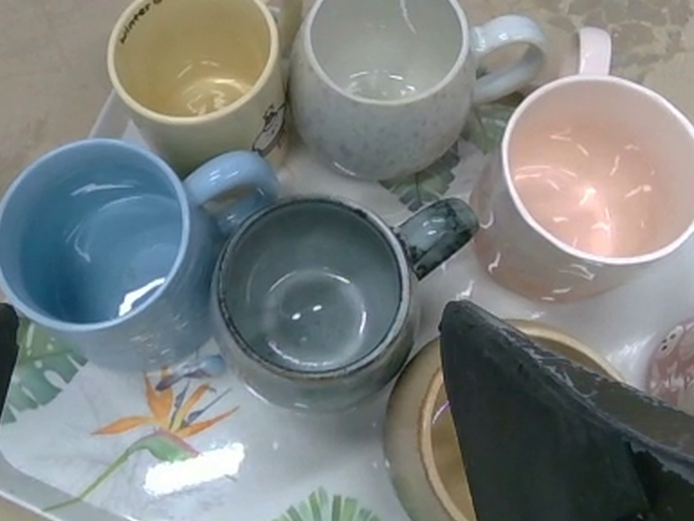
Question: If a line-scan sensor read this frame column by column starting from the right edge, which would it capture first, the light blue cup at (105, 242) or the grey-blue cup at (314, 314)?
Answer: The grey-blue cup.

Question: Which has fewer pixel columns between it and the image's left edge: the grey-blue cup at (314, 314) or the yellow cup at (197, 47)?
Answer: The yellow cup.

Question: If rows were numbered upward starting from the bottom edge, which of the light blue cup at (105, 242) or the yellow cup at (197, 47) would be in a lower-numbered row?
Answer: The light blue cup.

Question: If y counts upward from the bottom of the image, does max(y of the yellow cup at (197, 47), y of the grey-blue cup at (314, 314)) equal the y of the yellow cup at (197, 47)?
Answer: Yes.

